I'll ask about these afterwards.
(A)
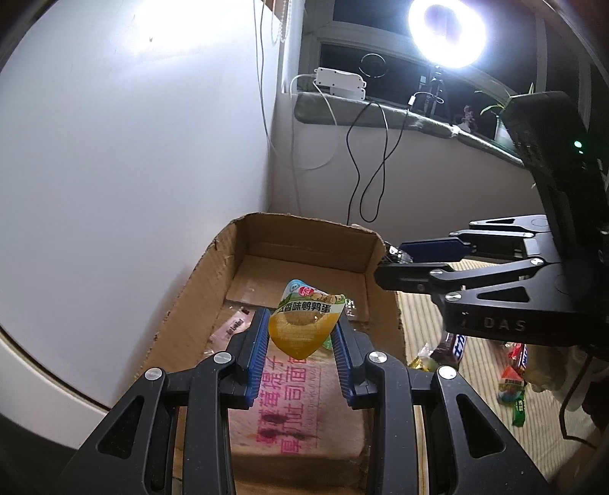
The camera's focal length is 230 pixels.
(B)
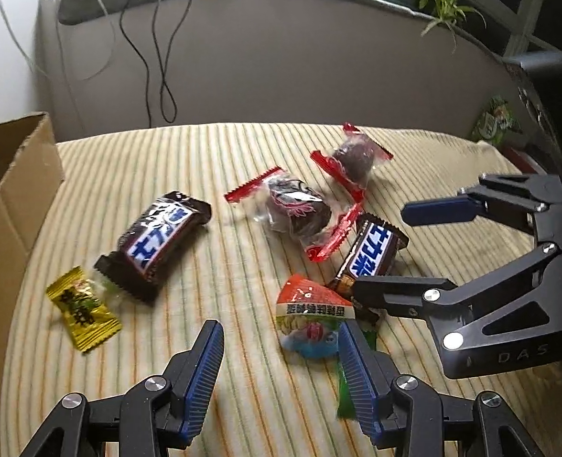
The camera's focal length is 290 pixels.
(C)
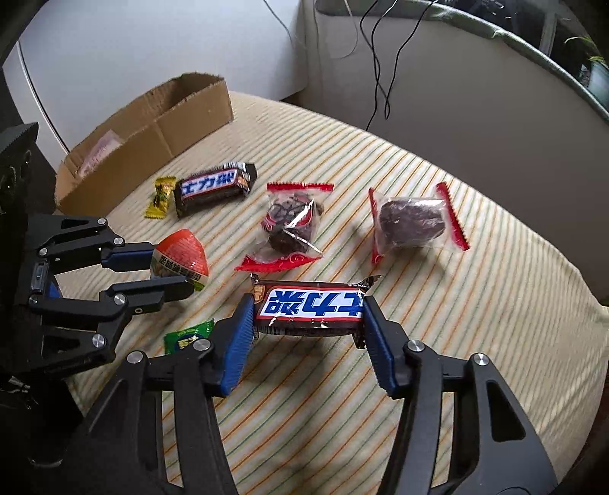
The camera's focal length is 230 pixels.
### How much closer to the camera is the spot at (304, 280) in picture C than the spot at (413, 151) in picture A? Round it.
36 centimetres.

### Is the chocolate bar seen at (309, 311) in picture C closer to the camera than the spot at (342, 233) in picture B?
Yes.

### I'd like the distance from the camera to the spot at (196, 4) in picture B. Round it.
41 centimetres.

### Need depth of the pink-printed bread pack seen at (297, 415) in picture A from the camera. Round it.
13 centimetres.

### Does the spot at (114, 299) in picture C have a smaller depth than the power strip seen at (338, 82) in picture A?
Yes.

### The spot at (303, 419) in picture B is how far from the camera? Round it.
12 centimetres.

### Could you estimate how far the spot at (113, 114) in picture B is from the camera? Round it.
53 centimetres.

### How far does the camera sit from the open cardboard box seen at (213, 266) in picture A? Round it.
22 centimetres.

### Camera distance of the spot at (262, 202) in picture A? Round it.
57 centimetres.

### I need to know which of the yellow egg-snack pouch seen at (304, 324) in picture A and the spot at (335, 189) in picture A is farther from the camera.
The spot at (335, 189) in picture A.

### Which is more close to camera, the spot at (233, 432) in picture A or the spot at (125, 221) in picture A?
The spot at (233, 432) in picture A.

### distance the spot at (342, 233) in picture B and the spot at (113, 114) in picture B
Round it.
59 centimetres.

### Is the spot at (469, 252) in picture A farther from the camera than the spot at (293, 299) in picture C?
Yes.

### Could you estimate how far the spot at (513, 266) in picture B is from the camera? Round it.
9 centimetres.

